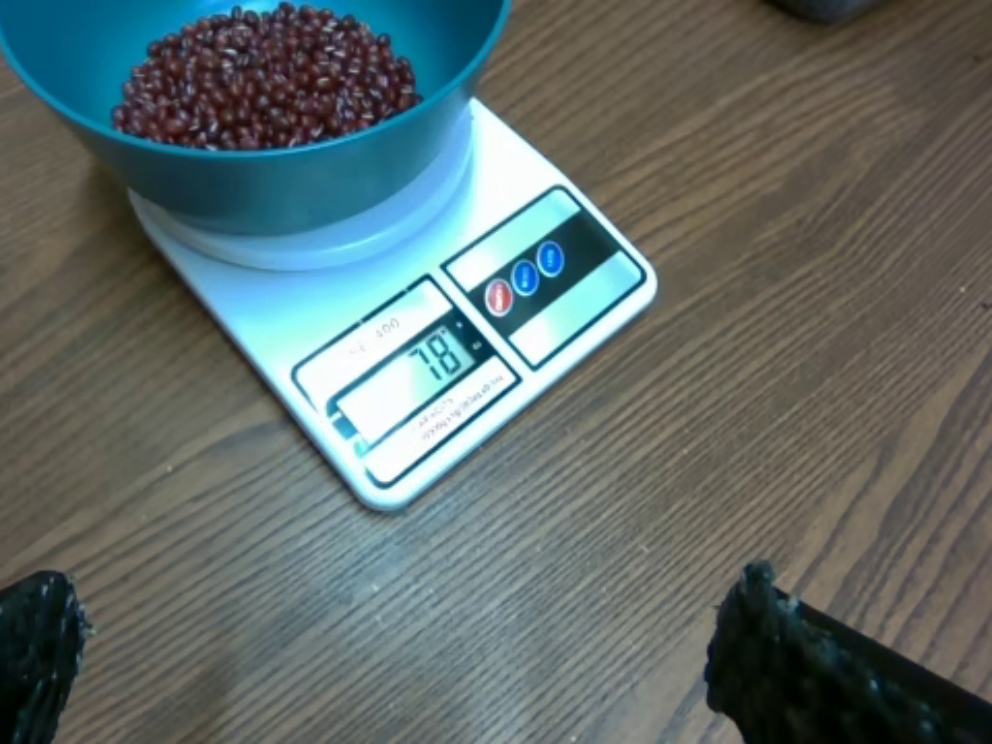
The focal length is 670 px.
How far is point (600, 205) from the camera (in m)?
0.306
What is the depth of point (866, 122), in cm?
33.4
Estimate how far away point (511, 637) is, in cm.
22.8
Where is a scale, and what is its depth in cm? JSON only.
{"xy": [410, 317], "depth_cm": 25.4}
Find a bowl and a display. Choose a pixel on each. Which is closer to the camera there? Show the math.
Bowl: pixel (263, 193), depth ≈ 20.0 cm
Display: pixel (432, 360), depth ≈ 25.0 cm
Comparison: 20.0 < 25.0
Closer: bowl
